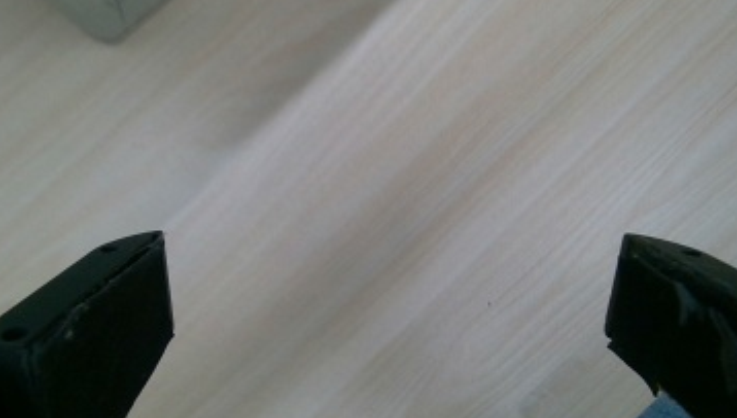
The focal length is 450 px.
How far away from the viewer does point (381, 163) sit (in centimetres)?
23.2

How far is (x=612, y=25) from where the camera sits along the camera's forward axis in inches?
9.39

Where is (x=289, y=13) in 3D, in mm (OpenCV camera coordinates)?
(-43, -106, 243)

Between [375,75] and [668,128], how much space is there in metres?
0.150

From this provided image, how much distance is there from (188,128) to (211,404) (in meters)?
0.144

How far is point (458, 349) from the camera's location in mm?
221

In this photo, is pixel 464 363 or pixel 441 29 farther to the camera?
pixel 441 29

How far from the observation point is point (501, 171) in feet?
0.757

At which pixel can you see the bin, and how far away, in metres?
[106,3], 0.216 metres

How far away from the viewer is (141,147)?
0.773ft

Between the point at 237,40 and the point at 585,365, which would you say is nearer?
the point at 585,365

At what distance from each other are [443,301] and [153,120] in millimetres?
181

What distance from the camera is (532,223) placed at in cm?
22.8

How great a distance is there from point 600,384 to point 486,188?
0.110m

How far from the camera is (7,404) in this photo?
5.5cm

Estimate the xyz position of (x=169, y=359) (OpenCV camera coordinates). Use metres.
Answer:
(-0.102, 0.077, 0.222)

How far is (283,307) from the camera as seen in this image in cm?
22.4

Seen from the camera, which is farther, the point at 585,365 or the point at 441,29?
the point at 441,29
